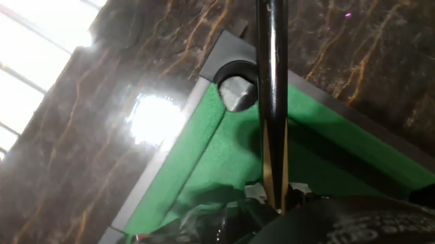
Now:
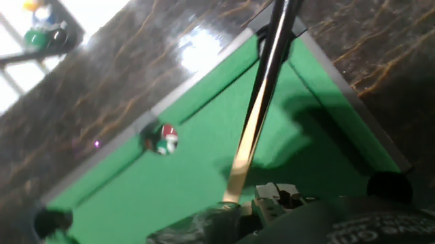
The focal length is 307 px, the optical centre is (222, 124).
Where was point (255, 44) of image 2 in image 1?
[216, 93]
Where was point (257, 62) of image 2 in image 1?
[226, 113]
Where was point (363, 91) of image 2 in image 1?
[349, 101]
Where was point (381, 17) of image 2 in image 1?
[333, 19]
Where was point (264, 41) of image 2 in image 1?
[223, 86]
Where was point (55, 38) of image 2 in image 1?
out of view
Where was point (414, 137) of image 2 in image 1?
[420, 131]
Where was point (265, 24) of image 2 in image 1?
[219, 67]
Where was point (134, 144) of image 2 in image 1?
out of view
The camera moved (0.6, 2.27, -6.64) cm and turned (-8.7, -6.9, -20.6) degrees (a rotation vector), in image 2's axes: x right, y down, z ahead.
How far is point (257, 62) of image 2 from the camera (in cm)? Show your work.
Same point in image 1: (226, 113)
Lens distortion: small
Without the rotation = (226, 113) rotated by (8.7, 6.9, 20.6) degrees = (275, 75)
Parallax in x = 275 - 257 = 18 px
Pixels from centre = 275 - 222 = 53 px
Depth = (focal length * move right - pixels from centre * move ahead) / parallax = (307 * 0.6 - 53 * (-6.64)) / 18 = (184.2 - (-351.92)) / 18 = 536.12 / 18 = 29.8 cm
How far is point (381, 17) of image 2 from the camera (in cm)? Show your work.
Same point in image 1: (333, 19)
Lens distortion: small
Without the rotation = (333, 19) rotated by (8.7, 6.9, 20.6) degrees = (427, 16)
Parallax in x = 427 - 381 = 46 px
Pixels from centre = 427 - 222 = 205 px
Depth = (focal length * move right - pixels from centre * move ahead) / parallax = (307 * 0.6 - 205 * (-6.64)) / 46 = (184.2 - (-1361.2)) / 46 = 1545.4 / 46 = 33.6 cm
